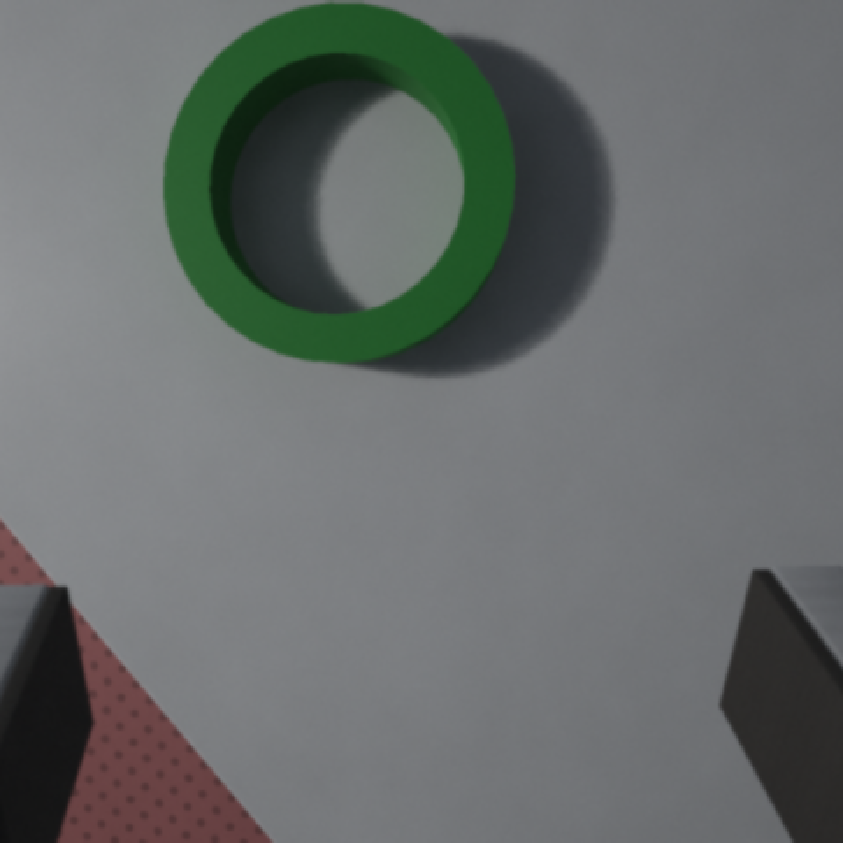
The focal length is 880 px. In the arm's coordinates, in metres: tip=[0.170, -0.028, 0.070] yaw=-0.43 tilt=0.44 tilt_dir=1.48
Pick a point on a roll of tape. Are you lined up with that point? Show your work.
Roll of tape: at (285, 72)
Spot straight below the gripper: (446, 484)
Offset right in the image ≈ -0.045 m
Offset up in the image ≈ 0.128 m
Image right, in the arm's axes = (cos(yaw), sin(yaw)) = (cos(-0.43), sin(-0.43)) = (0.909, -0.417)
Image up, in the arm's axes = (-sin(yaw), cos(yaw)) = (0.417, 0.909)
Move = offset right · image right + offset up · image up = -0.045 · (0.909, -0.417) + 0.128 · (0.417, 0.909) = (0.012, 0.135) m
Target = tip + move = (0.170, -0.028) + (0.012, 0.135) = (0.182, 0.107) m
Length of the move = √(0.012² + 0.135²) = 0.136 m
Lined up (within 0.02 m)? 0.136 ≥ 0.02, so no
